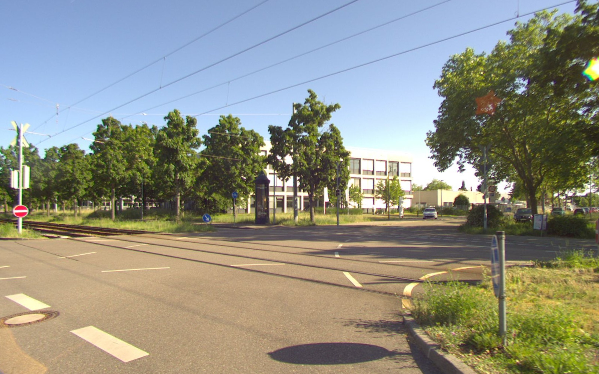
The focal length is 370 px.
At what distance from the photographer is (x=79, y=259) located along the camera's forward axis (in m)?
11.2

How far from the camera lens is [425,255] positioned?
12.0m

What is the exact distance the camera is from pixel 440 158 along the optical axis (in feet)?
102

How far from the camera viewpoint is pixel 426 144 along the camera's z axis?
1352 inches

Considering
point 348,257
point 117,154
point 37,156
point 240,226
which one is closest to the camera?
point 348,257

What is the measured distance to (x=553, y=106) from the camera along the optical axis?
24.0 m

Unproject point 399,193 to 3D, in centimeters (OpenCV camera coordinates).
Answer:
(1872, 122, 6993)

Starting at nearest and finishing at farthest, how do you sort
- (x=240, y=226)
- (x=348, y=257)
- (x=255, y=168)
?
1. (x=348, y=257)
2. (x=240, y=226)
3. (x=255, y=168)

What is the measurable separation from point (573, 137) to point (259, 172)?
29100 mm

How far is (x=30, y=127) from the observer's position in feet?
64.6

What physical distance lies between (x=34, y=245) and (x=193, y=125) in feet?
40.2

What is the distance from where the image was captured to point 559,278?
7586mm

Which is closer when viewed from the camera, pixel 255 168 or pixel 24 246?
pixel 24 246

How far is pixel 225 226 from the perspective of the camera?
129 ft

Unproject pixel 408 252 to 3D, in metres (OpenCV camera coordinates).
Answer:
(3.79, 2.21, 12.88)

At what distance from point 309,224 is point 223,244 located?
19498 mm

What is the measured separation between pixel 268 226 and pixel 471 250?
80.9 ft

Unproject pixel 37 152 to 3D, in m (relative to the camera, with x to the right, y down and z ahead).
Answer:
(-40.57, -5.16, 58.41)

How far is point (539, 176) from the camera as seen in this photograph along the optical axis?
25.6 metres

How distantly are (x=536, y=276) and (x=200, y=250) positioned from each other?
10.2m

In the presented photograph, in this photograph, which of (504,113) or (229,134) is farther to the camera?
(229,134)

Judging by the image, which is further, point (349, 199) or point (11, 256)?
point (349, 199)

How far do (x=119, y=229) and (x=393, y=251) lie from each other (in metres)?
22.6
